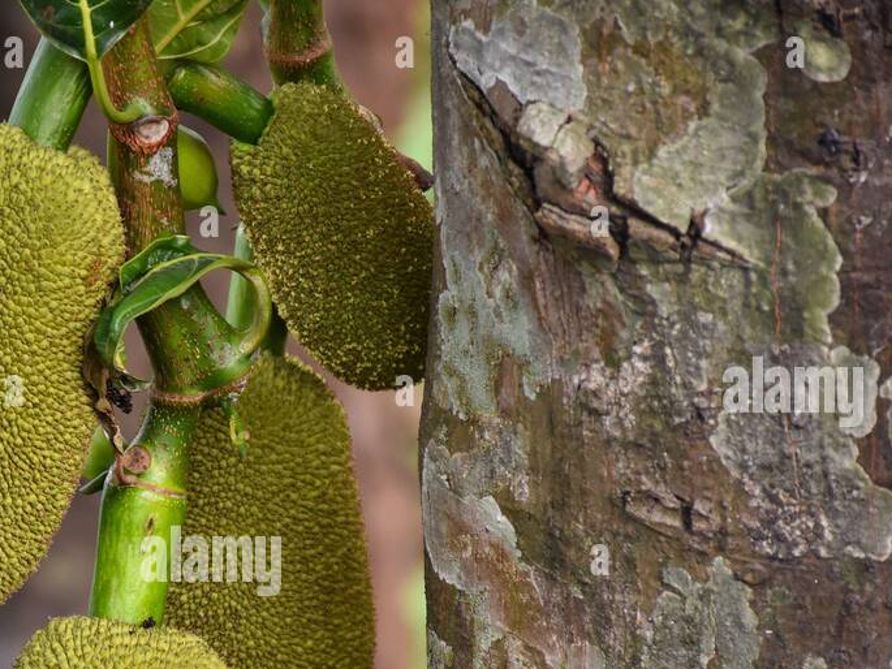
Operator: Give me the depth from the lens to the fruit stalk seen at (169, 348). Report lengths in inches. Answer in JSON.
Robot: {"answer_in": 55.1}
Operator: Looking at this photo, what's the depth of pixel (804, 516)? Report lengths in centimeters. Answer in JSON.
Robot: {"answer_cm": 117.9}
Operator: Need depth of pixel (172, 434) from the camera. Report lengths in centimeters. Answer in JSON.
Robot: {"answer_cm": 142.1}
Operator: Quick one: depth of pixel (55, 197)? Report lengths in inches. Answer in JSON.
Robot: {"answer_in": 53.6}
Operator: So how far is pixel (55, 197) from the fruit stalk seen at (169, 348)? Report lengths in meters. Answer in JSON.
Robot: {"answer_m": 0.099}
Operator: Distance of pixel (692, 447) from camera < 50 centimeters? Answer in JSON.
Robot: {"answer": false}
